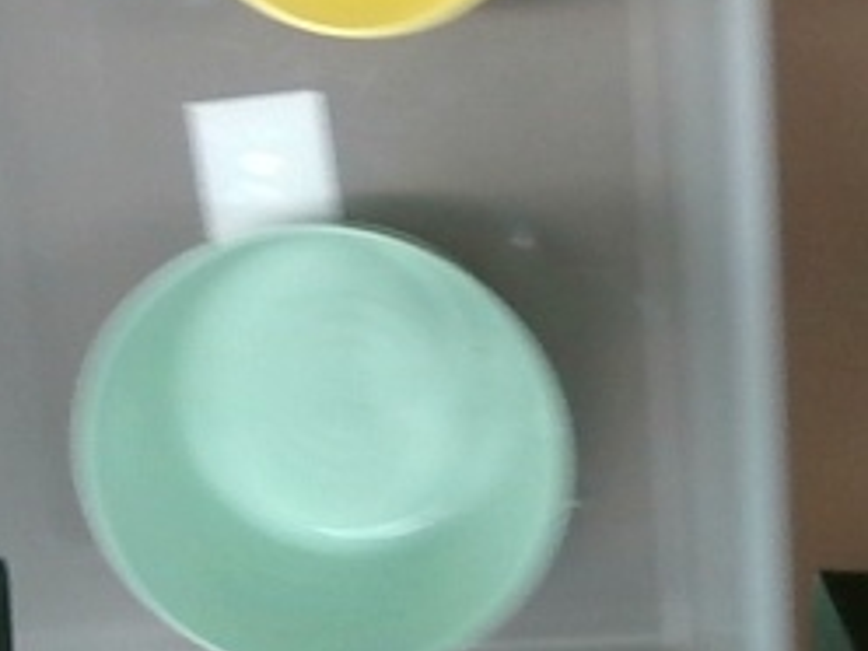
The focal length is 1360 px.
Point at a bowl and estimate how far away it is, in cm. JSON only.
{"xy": [323, 456], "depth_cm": 38.4}
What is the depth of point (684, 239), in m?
0.367
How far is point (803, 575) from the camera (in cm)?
38.6
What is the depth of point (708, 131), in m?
0.362
